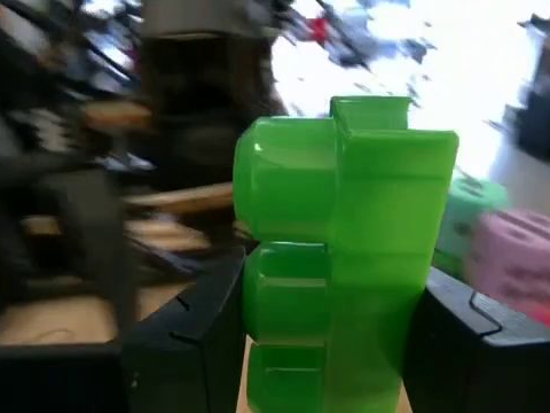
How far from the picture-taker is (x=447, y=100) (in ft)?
13.240

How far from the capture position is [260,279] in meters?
0.081

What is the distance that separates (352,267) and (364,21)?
12.877ft

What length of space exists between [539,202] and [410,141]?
9.995 feet

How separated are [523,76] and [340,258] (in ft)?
14.622

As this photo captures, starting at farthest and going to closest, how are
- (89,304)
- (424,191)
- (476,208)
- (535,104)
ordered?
(535,104) → (89,304) → (476,208) → (424,191)

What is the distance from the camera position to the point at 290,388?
0.088 meters

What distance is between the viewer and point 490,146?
3.503m

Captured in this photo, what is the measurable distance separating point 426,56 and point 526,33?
3.012 feet

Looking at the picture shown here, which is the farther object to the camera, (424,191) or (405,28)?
(405,28)

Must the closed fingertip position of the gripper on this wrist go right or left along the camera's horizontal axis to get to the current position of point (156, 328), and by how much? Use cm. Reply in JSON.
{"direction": "left", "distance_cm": 3.4}

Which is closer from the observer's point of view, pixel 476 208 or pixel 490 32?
pixel 476 208

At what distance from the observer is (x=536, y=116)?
3.171 metres

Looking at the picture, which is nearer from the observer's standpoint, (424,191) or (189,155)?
(424,191)

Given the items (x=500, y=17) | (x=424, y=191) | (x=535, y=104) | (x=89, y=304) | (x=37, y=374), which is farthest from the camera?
(x=500, y=17)

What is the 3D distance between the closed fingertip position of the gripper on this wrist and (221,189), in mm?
87

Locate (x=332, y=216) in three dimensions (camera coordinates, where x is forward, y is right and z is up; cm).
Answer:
(7.2, 1.1, -0.2)

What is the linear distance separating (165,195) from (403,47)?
4.150 meters

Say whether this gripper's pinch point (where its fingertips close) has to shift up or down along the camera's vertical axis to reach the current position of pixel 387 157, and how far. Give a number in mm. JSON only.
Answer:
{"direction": "up", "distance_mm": 27}

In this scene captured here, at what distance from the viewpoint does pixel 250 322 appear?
3.32 inches

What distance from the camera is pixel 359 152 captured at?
66mm

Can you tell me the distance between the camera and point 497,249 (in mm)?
358

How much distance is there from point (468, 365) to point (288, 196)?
1.67 inches

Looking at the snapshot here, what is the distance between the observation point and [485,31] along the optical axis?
370.3 cm

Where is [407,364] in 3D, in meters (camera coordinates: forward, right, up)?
(0.084, 0.030, -0.036)

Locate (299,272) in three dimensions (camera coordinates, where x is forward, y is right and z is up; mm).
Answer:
(80, 5, -14)

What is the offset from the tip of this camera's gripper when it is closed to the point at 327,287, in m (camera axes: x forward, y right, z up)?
(-0.031, -0.003, 0.001)
